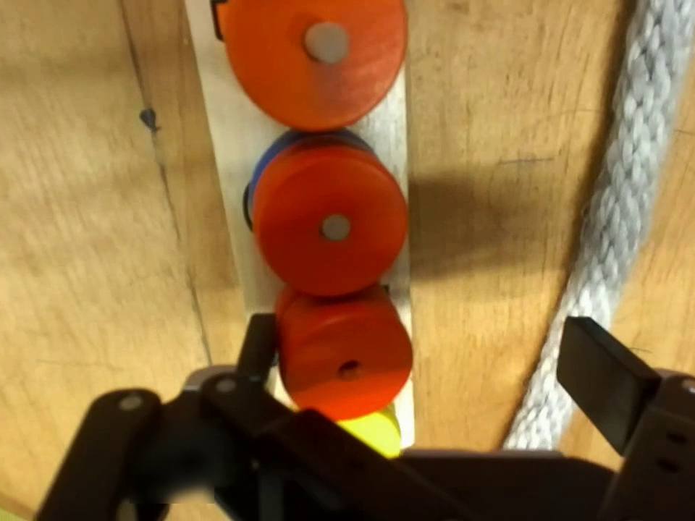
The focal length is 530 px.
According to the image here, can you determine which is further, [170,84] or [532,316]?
[532,316]

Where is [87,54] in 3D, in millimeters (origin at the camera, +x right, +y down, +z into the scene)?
(-67, -53, 134)

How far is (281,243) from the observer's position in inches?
5.07

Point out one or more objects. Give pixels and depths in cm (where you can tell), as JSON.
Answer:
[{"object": "table", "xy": [486, 130], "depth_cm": 16.6}, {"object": "pale wooden rack", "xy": [231, 108], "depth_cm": 14.0}, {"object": "yellow disc", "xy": [381, 431]}]

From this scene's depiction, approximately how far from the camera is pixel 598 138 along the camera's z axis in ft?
0.57

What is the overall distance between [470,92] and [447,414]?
0.13 meters

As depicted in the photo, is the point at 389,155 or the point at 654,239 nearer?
the point at 389,155

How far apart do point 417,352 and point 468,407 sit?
3.9 cm

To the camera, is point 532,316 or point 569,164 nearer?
point 569,164

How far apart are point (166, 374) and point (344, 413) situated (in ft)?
0.24

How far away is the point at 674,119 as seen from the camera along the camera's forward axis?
16.3 cm

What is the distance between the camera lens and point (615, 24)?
15.9 centimetres

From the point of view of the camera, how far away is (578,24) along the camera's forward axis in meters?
0.16

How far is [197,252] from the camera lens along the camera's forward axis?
16.4cm

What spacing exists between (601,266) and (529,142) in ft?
0.16

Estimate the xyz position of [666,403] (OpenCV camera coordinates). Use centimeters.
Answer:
(6.5, 2.9, 11.1)

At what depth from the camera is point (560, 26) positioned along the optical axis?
15.6 cm

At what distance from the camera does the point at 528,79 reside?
0.529 feet
